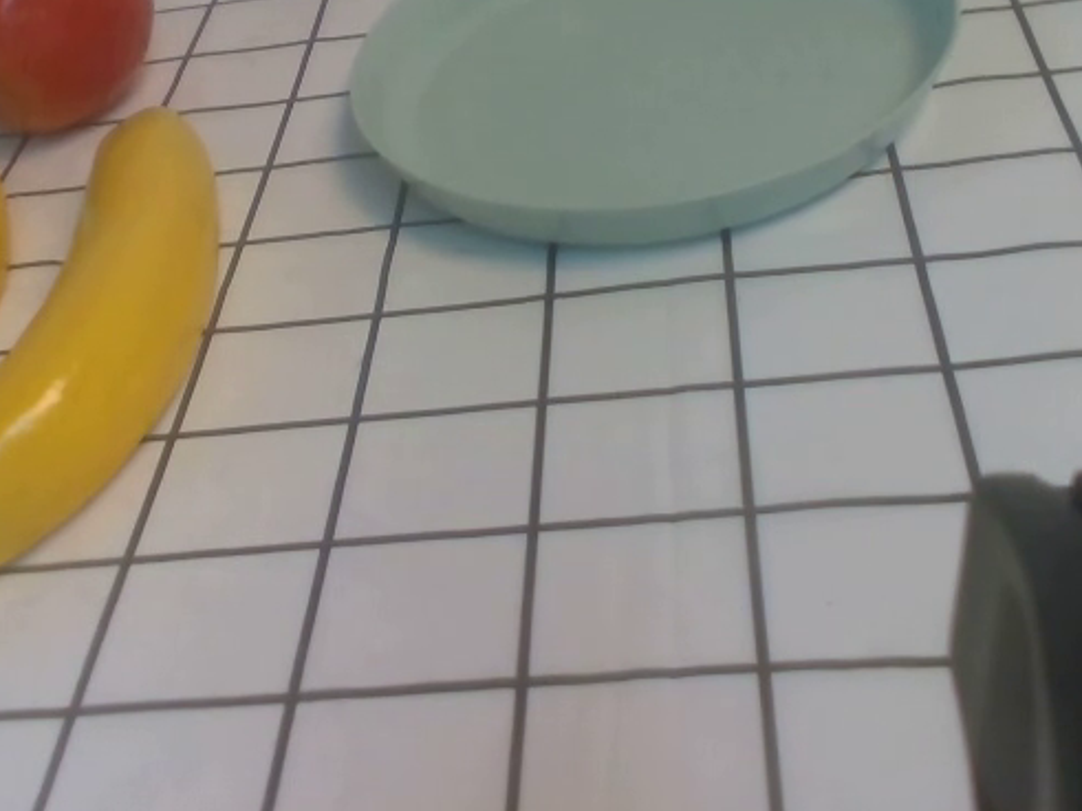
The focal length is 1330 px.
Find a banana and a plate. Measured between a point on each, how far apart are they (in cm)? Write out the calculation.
Banana: pixel (40, 435), depth ≈ 34.0 cm
Plate: pixel (673, 65), depth ≈ 48.6 cm
Difference in the image plane ≈ 21.2 cm
Depth difference = 48.6 - 34.0 = 14.6 cm
Straight-line distance = √(difference in the image plane² + depth difference²) = √(21.2² + 14.6²) = 25.7 cm
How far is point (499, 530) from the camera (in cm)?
33.1
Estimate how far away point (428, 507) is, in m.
0.34
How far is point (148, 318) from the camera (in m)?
0.38
